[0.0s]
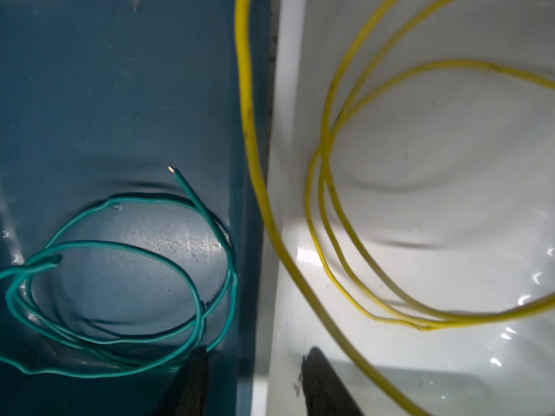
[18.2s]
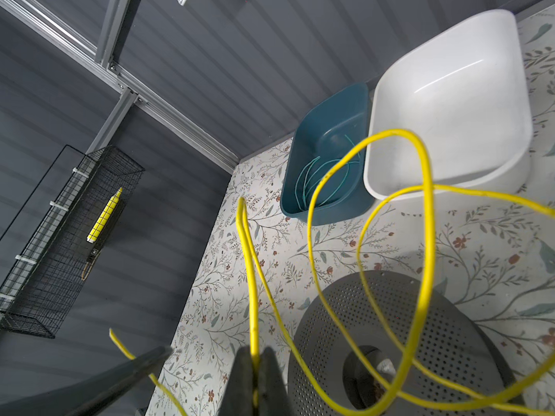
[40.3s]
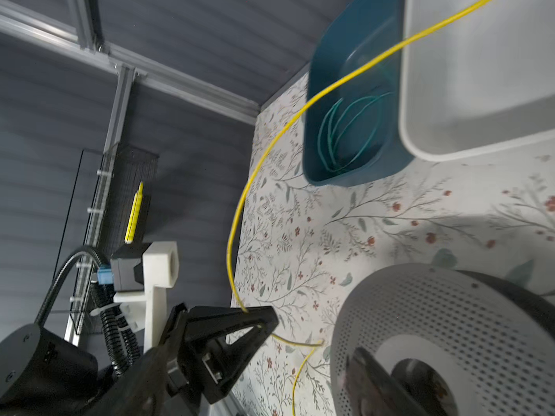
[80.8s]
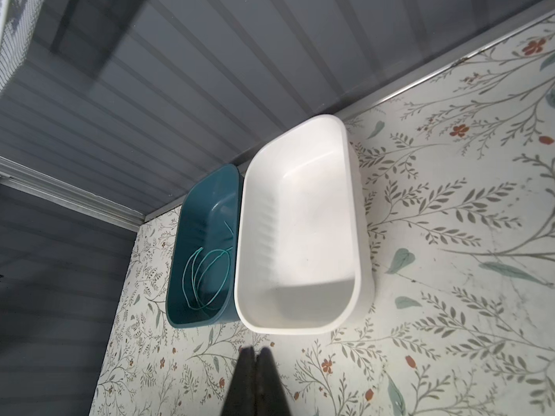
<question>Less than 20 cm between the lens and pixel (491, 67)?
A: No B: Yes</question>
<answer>A</answer>
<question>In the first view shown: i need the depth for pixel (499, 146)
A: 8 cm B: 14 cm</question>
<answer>B</answer>
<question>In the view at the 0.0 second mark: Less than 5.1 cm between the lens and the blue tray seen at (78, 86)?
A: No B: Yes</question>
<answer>A</answer>
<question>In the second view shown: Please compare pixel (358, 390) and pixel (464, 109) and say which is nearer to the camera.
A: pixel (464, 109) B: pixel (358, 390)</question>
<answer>B</answer>
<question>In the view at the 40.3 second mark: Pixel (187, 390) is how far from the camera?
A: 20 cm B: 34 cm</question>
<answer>A</answer>
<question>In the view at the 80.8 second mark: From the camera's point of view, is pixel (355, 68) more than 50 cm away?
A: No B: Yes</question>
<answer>A</answer>
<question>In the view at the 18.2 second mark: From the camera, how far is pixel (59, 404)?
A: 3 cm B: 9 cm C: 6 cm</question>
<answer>B</answer>
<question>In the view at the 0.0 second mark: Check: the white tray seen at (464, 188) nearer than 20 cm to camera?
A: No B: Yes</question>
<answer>B</answer>
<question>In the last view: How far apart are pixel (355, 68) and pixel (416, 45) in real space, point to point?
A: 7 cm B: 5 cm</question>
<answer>A</answer>
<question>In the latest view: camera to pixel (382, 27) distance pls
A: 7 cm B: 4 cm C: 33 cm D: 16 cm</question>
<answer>C</answer>
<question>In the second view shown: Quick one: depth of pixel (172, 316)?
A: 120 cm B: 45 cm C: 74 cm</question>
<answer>C</answer>
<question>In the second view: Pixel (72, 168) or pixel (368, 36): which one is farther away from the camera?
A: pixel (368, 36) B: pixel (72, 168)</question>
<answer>B</answer>
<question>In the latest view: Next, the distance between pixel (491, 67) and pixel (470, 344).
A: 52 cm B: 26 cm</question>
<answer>B</answer>
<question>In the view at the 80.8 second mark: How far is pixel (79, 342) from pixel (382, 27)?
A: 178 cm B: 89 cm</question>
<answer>B</answer>
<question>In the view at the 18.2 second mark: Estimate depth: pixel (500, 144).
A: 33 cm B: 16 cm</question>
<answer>A</answer>
